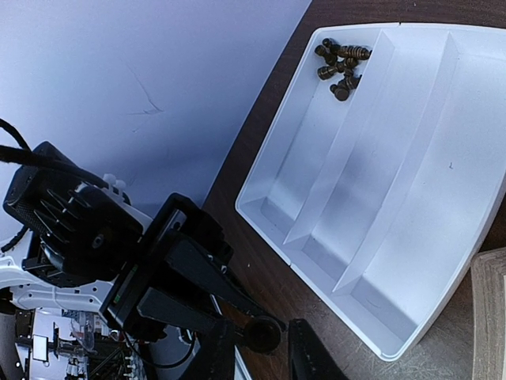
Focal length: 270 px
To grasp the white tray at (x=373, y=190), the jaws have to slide right.
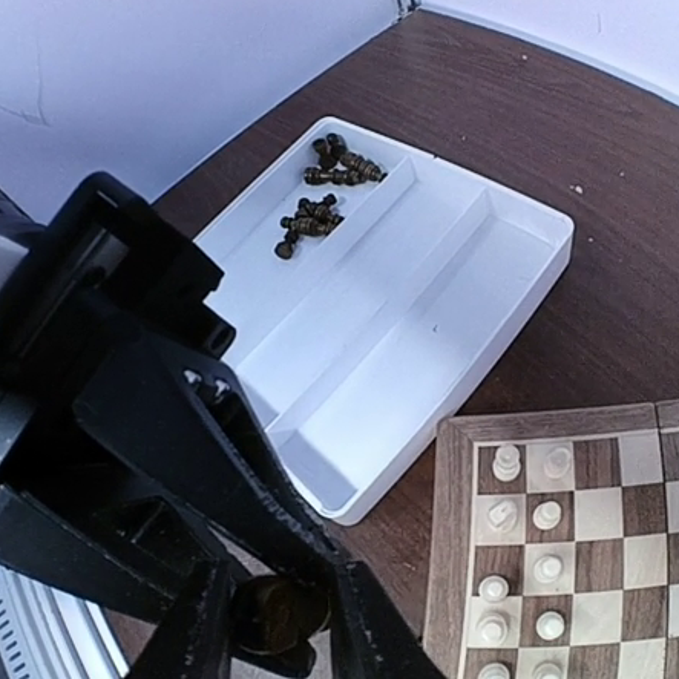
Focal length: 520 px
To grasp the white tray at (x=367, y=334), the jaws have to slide right.
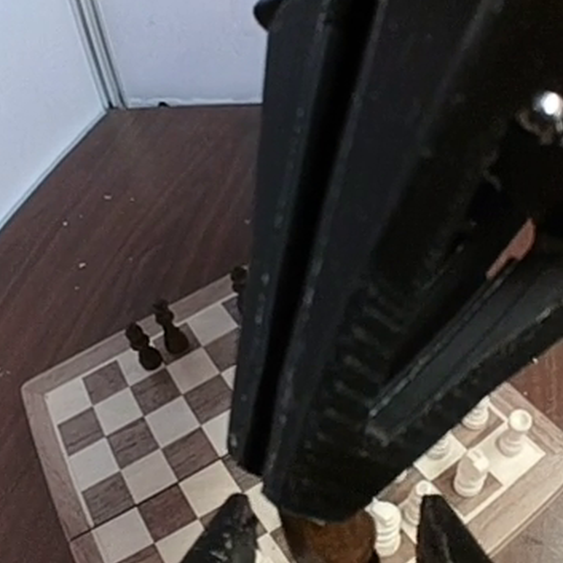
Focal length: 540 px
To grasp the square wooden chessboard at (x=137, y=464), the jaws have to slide left.
